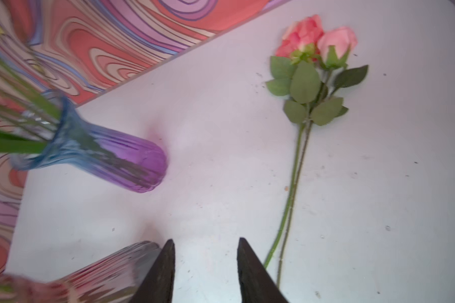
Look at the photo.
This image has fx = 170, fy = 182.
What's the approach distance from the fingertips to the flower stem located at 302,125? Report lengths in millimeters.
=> 220 mm more.
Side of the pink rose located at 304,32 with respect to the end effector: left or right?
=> Easy: right.
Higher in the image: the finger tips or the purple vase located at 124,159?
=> The purple vase located at 124,159 is higher in the image.
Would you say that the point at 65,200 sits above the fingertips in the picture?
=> Yes.
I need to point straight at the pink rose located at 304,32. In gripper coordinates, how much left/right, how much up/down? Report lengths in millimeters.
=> Shift 183 mm right and 129 mm up.
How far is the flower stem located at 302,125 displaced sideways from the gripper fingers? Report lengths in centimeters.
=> 17.9 cm right, more or less.
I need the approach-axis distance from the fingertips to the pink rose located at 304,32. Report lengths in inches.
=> Roughly 11.4 in.
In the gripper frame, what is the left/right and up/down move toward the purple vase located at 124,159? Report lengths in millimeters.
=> Go 130 mm left and 54 mm down.
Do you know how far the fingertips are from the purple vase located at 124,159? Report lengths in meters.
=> Roughly 0.237 m.
